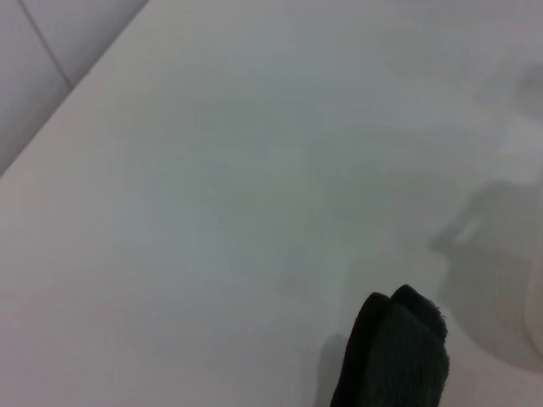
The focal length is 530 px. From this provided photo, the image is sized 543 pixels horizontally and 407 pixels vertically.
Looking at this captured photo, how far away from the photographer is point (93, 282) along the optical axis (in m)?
0.286

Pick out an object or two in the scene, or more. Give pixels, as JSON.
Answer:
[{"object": "rag", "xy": [395, 363]}]

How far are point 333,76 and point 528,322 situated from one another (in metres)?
0.193

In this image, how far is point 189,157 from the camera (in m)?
0.330

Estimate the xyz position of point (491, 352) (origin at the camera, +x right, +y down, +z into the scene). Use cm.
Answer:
(9.6, 6.5, 23.7)

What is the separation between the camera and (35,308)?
0.282m

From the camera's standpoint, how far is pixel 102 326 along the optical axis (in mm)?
270

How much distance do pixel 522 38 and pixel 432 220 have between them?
15.6 centimetres

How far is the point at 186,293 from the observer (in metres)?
0.275

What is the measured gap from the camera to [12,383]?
0.259 metres

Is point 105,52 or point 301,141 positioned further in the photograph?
point 105,52

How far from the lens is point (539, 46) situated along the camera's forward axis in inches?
13.52

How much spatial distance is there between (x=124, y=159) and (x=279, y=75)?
11.8 centimetres

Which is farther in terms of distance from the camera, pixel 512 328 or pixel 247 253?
pixel 247 253

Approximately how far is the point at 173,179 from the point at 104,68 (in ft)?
0.420

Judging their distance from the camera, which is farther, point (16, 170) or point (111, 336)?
point (16, 170)

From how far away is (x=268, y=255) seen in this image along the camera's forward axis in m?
0.281

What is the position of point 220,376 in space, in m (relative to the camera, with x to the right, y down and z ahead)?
(-0.024, 0.080, 0.247)
